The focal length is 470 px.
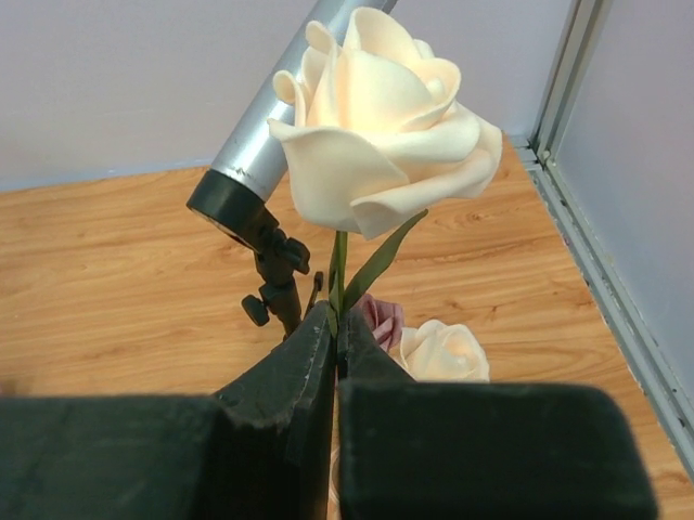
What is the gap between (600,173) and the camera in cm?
53.8

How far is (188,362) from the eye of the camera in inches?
17.50

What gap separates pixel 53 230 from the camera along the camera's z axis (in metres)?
0.56

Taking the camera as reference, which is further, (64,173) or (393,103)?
(64,173)

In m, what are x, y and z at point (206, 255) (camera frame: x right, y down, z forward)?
(-0.157, -0.005, 0.525)

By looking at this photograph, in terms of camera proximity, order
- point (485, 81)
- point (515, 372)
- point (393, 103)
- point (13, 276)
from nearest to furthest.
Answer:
point (393, 103), point (515, 372), point (13, 276), point (485, 81)

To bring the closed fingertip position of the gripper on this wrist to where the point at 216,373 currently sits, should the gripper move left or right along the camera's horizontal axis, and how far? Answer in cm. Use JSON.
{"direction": "left", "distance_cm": 11.9}

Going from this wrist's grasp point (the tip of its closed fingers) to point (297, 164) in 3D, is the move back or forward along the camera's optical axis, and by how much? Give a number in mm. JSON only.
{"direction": "back", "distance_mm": 54}

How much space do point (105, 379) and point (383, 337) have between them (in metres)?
0.34

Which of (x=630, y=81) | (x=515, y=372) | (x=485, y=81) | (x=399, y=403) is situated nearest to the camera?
(x=399, y=403)

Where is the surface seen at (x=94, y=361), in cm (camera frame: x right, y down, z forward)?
(-24.3, 9.8, 45.2)

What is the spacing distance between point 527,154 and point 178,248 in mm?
467

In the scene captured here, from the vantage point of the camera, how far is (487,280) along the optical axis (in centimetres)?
48.2

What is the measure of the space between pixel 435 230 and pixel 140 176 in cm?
38.8

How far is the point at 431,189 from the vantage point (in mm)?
100

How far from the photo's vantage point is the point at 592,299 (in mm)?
461

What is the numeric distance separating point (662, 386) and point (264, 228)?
1.443 feet

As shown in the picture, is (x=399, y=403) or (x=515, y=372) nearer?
(x=399, y=403)

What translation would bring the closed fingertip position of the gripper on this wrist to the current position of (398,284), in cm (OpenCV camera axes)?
(5.6, 0.8, 33.5)

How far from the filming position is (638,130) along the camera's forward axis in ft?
1.51

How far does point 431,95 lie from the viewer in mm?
93

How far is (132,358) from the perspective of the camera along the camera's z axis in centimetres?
45.1

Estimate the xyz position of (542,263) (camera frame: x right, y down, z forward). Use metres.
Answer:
(0.209, 0.004, 0.491)

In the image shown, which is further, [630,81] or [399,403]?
[630,81]

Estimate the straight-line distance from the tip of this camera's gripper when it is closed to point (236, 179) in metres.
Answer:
0.10

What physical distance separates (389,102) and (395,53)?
0.02m

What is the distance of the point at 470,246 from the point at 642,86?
22.9cm
